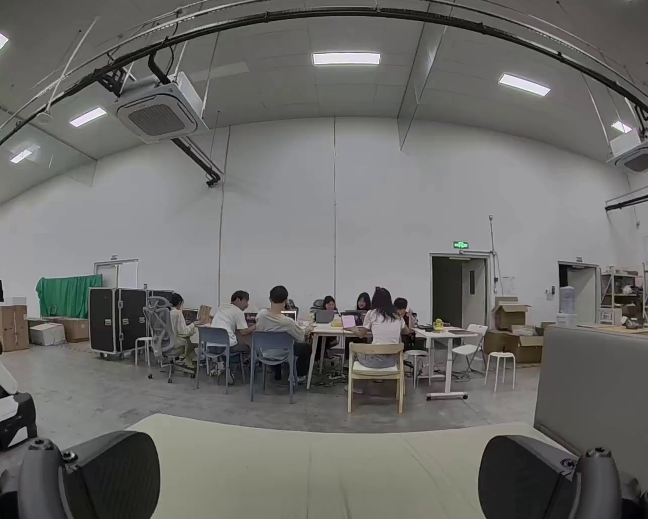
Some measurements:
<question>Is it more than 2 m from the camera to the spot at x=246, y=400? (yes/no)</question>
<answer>Yes.</answer>
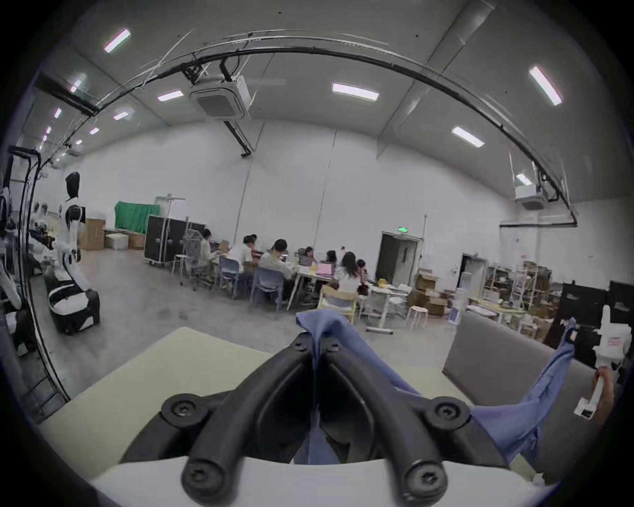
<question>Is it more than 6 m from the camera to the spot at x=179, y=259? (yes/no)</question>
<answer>No.</answer>
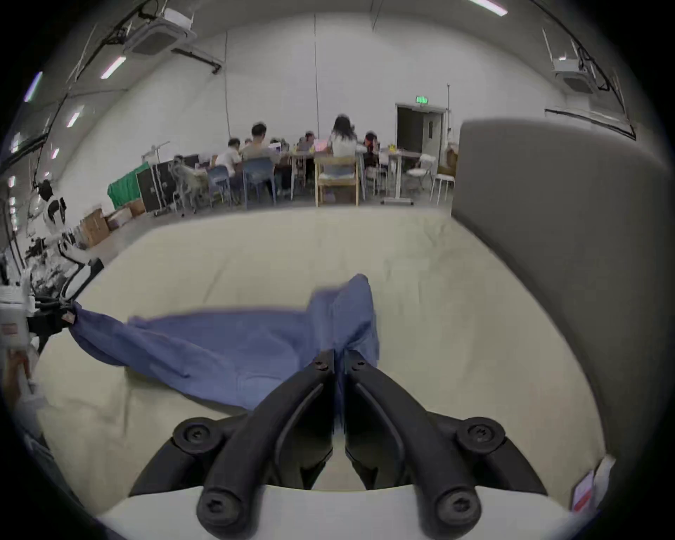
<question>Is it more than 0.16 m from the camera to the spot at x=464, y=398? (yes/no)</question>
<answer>Yes.</answer>
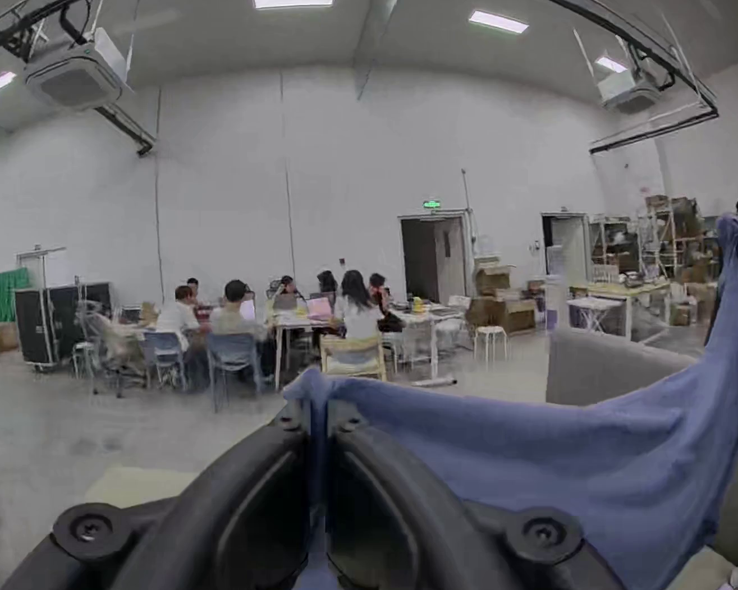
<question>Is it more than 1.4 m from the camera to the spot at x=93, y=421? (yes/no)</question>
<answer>Yes.</answer>
